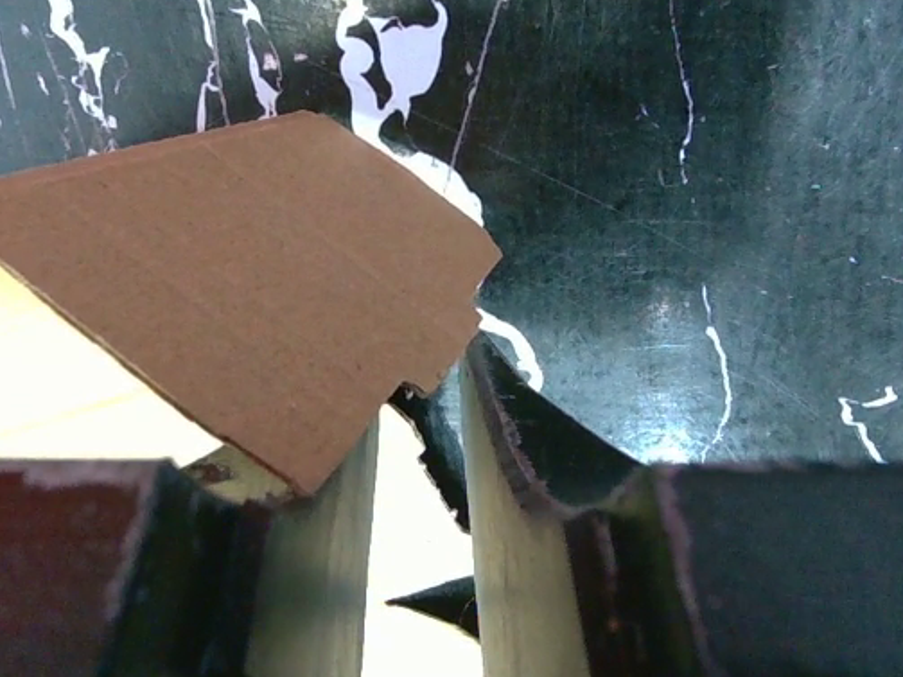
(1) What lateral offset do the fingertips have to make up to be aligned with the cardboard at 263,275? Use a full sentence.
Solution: The side offset from the fingertips to the cardboard at 263,275 works out to 2.2 centimeters to the left.
